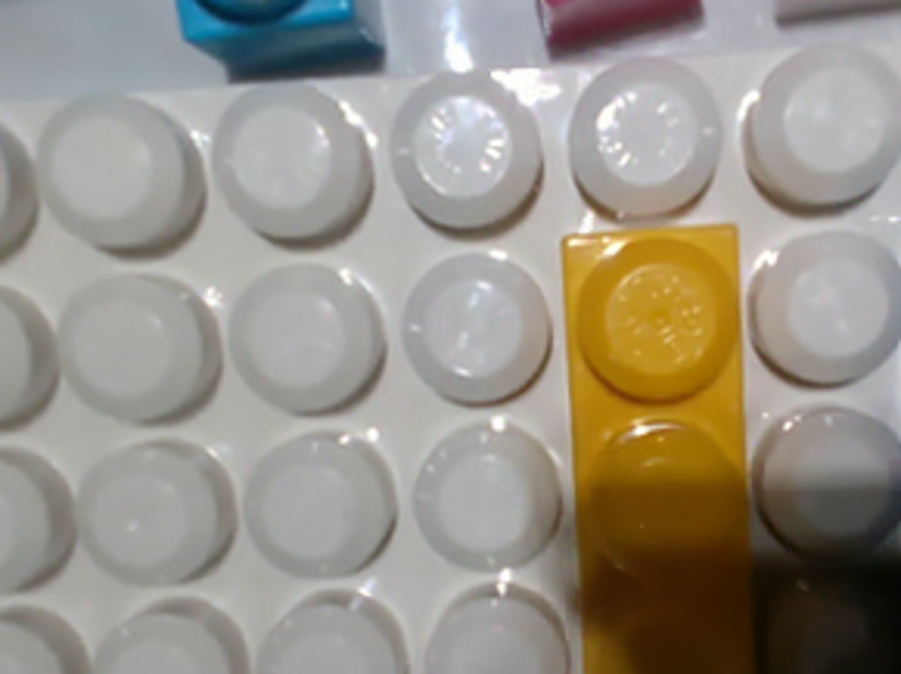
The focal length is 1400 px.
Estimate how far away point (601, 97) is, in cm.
24.6
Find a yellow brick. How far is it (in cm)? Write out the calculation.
Position in the image: (647, 281)
Edges: (578, 547), (745, 539)
Size in pixels = sqrt((745 - 578)**2 + (547 - 539)**2) = 167 px
Actual size ~ 3.0 cm
Distance = focal length * actual size / size in pixels = 1400 * 3.0 / 167 = 25.1 cm
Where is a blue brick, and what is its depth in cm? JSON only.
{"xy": [262, 35], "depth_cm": 25.2}
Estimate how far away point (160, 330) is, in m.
0.256
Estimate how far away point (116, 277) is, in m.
0.257
